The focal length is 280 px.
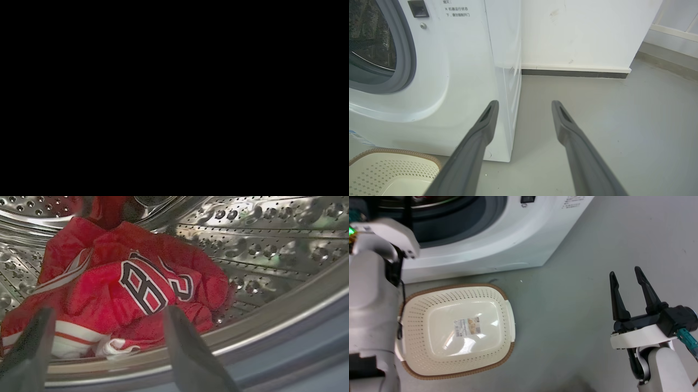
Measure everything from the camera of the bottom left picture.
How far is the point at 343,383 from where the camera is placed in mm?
157

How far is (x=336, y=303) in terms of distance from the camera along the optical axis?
0.18m

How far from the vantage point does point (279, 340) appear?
0.607 feet

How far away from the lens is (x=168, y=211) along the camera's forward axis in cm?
42.0

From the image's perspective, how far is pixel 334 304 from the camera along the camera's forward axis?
0.583ft

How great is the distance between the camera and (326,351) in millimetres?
169

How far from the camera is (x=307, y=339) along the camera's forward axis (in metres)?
0.18

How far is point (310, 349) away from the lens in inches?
6.84

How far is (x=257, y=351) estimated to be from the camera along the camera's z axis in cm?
18.7
